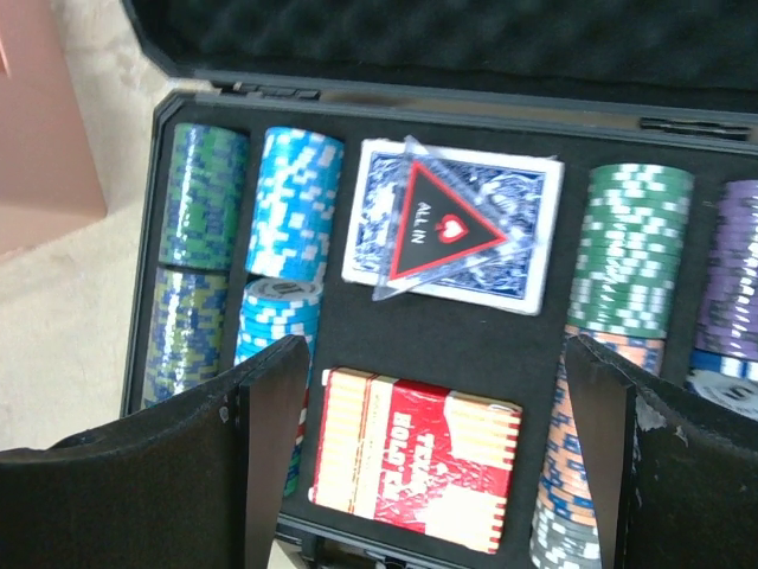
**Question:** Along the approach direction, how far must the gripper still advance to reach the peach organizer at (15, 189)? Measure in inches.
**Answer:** 5.5 inches

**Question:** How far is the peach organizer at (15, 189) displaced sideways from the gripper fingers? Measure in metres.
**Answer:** left by 0.235 metres

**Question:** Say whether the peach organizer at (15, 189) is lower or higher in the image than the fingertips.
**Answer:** higher

